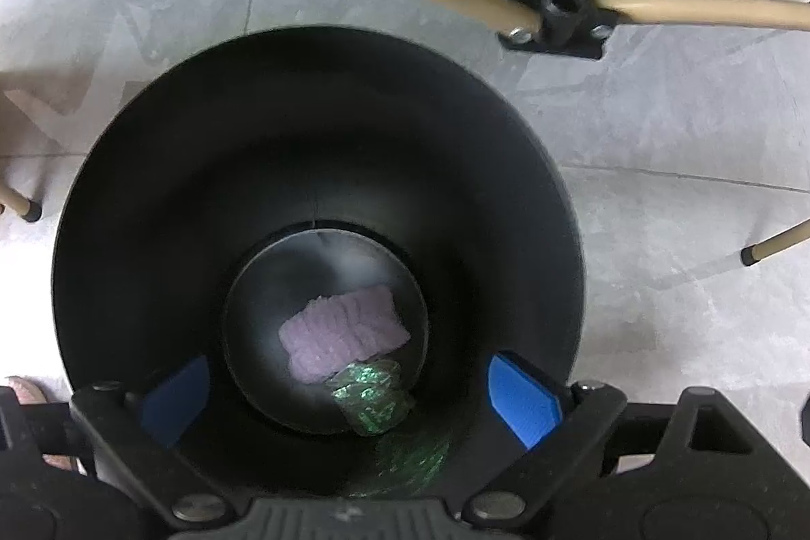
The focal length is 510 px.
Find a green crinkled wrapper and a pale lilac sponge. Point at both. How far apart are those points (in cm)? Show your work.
Green crinkled wrapper: pixel (367, 392), depth ≈ 37.9 cm
Pale lilac sponge: pixel (337, 331), depth ≈ 40.6 cm
Offset across the image ≈ 5.0 cm
Depth offset = 40.6 − 37.9 = 2.7 cm
Distance = √(offset across the image² + depth offset²) = √(5.0² + 2.7²) = 5.7 cm
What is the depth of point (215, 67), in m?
0.22
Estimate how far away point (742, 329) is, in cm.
46.0
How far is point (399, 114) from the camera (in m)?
0.26
